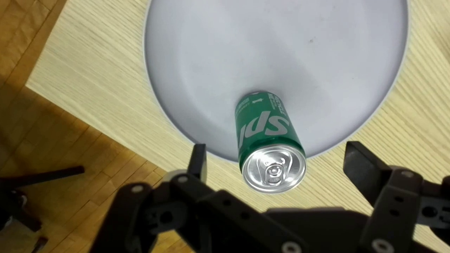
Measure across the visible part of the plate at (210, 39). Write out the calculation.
Physical span ≈ 26.2 cm
Edges: (149, 80), (394, 80)
Apparent span = 394 - 149 = 245 px
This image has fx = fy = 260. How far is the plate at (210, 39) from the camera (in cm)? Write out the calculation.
Depth = focal length * physical span / apparent span = 260 * 26.2 / 245 = 27.8 cm
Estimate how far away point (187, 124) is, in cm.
29.8
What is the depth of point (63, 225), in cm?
138.1
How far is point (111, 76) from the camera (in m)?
0.281
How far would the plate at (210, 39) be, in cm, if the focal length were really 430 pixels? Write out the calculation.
Depth = focal length * physical span / apparent span = 430 * 26.2 / 245 = 46.0 cm
